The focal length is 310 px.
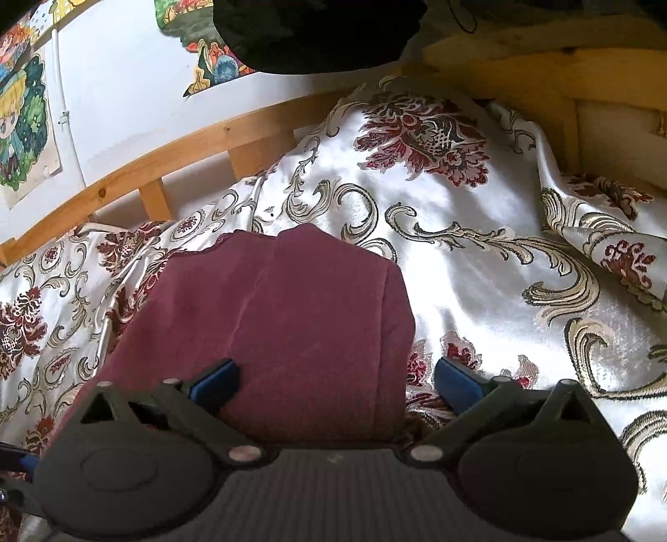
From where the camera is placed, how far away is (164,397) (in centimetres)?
7.0

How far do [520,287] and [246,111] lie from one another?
575 millimetres

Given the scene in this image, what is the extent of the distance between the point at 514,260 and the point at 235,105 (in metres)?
0.571

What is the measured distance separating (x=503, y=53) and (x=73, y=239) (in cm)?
79.4

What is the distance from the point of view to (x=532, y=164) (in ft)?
0.803

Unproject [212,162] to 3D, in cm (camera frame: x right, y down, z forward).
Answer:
(-23.3, -23.1, 51.3)

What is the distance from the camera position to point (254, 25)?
23.2 cm

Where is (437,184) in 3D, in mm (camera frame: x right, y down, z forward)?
(90, -92, 262)

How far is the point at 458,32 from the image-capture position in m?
0.319

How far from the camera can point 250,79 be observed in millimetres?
496

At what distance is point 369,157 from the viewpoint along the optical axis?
301 millimetres

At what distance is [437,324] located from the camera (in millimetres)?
159

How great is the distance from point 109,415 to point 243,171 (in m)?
0.527

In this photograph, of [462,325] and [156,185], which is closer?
[462,325]

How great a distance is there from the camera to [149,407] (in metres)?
0.065

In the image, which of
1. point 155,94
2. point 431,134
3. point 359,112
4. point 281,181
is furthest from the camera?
point 155,94

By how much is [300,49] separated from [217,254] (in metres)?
0.233

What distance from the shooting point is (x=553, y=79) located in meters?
0.207

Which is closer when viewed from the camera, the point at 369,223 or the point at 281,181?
the point at 369,223

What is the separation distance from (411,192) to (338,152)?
0.125m

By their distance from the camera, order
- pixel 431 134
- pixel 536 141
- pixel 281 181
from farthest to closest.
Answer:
pixel 281 181 → pixel 431 134 → pixel 536 141

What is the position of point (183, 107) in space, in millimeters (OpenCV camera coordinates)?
(-312, -361, 493)

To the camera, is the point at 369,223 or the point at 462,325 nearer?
the point at 462,325
